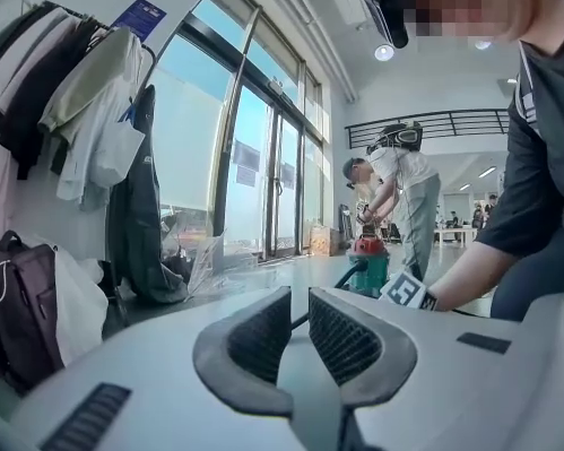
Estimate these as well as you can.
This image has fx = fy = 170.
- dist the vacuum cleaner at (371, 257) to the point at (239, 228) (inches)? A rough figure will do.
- Just about 58 inches.
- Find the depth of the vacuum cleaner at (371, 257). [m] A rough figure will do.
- 1.02 metres from the camera.
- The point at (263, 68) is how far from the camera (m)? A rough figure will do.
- It's about 2.16 metres away.
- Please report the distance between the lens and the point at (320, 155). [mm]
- Its depth is about 3677 millimetres.
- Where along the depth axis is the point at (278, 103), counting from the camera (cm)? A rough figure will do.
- 244 centimetres from the camera.
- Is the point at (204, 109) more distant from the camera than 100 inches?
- no
